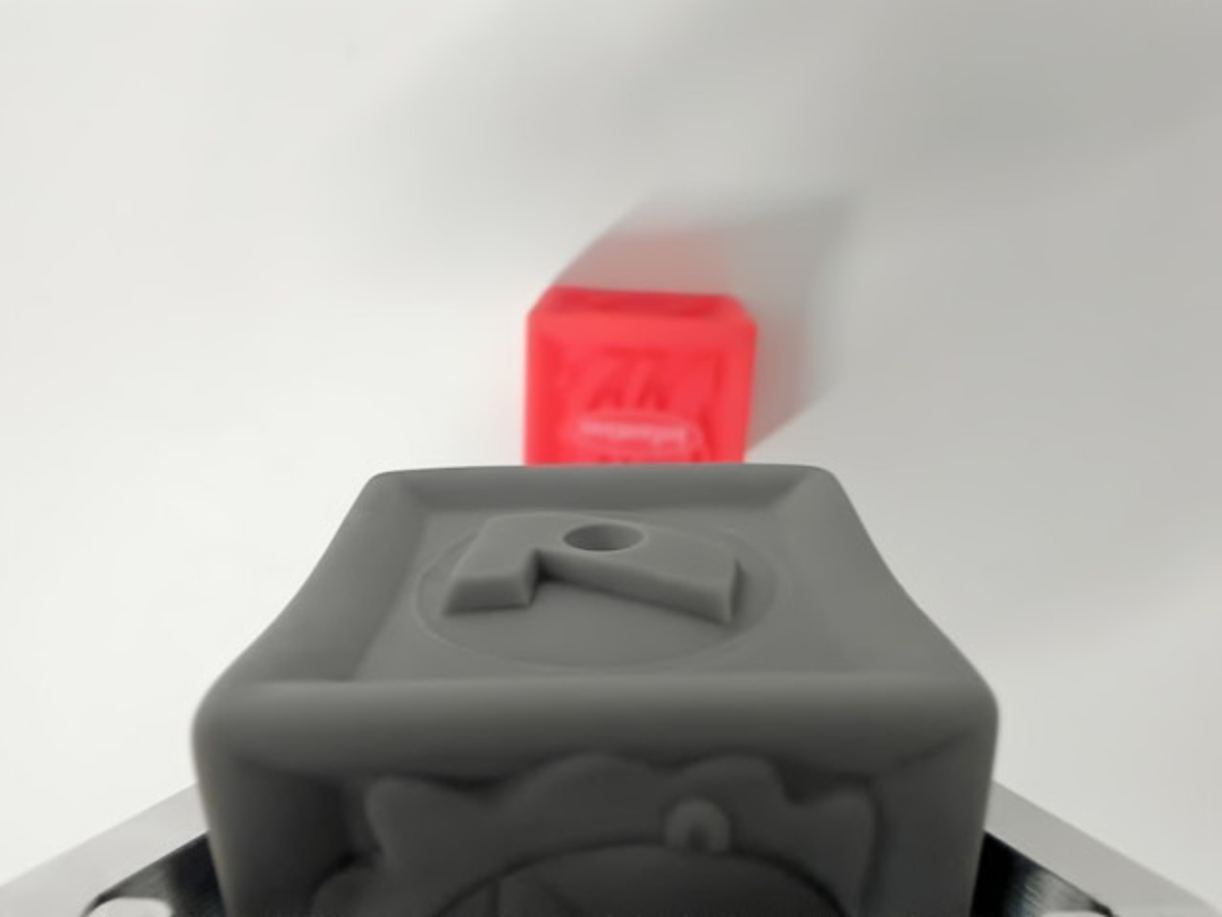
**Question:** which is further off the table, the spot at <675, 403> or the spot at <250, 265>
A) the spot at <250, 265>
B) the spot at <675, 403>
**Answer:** B) the spot at <675, 403>

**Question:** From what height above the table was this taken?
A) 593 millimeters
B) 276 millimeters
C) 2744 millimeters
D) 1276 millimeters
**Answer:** B) 276 millimeters

